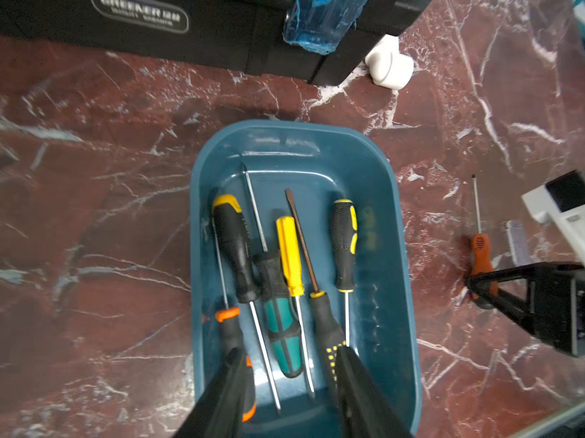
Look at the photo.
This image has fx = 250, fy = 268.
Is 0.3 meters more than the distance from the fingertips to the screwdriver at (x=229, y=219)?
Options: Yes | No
Yes
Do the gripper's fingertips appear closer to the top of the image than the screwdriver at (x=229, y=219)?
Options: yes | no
no
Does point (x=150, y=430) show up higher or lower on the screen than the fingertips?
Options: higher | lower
lower
